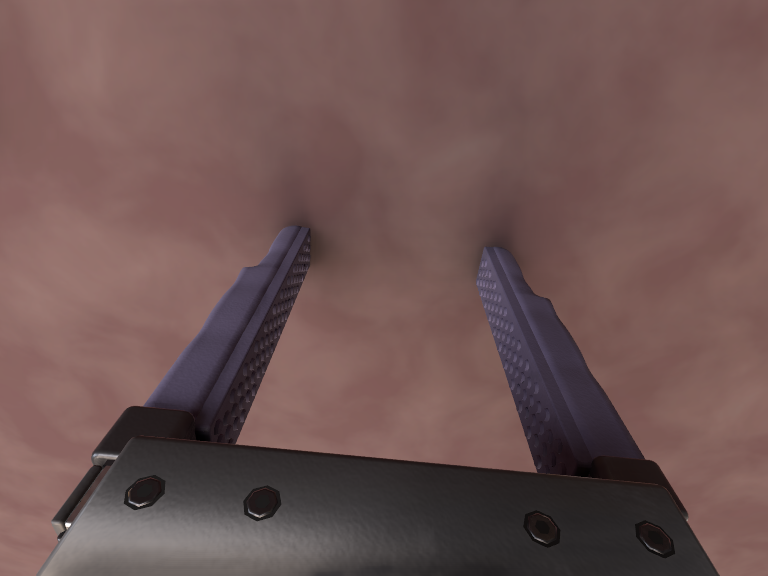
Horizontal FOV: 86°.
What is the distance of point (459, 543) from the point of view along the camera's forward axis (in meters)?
0.052

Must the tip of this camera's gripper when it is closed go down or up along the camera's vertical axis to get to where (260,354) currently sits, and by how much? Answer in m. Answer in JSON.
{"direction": "down", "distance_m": 0.030}

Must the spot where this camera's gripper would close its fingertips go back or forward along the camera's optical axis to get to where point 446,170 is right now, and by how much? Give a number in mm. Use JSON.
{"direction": "back", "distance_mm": 18}

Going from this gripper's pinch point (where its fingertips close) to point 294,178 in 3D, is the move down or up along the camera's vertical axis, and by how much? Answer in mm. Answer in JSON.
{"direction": "up", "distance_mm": 27}

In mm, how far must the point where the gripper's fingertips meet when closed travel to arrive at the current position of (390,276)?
10

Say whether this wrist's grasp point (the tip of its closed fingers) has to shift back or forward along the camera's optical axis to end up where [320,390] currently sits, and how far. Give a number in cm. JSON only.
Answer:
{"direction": "forward", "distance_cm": 4.1}

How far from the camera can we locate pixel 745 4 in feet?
0.399

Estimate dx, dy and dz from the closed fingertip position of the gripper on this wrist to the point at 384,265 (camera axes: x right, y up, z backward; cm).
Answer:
(-0.4, -0.4, -0.3)

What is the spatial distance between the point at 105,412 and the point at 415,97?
222mm

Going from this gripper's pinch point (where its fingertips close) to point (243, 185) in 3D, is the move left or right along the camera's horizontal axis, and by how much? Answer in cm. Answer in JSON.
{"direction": "left", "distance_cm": 5.7}

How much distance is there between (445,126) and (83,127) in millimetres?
127

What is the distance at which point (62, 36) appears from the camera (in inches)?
5.20

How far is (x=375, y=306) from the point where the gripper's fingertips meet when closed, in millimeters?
26

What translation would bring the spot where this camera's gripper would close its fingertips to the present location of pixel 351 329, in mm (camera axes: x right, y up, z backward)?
(-19, -32, -20)

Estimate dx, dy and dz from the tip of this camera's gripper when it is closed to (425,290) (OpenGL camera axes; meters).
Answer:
(0.013, -0.014, -0.008)

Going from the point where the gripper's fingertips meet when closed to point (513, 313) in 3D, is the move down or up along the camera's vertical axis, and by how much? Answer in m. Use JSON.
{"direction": "down", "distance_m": 0.021}

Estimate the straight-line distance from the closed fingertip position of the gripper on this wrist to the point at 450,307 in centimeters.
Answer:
3.5

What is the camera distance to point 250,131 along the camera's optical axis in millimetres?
145

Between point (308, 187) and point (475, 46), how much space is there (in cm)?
7.3

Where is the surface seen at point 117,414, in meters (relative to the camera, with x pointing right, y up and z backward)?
(-0.143, -0.068, -0.223)
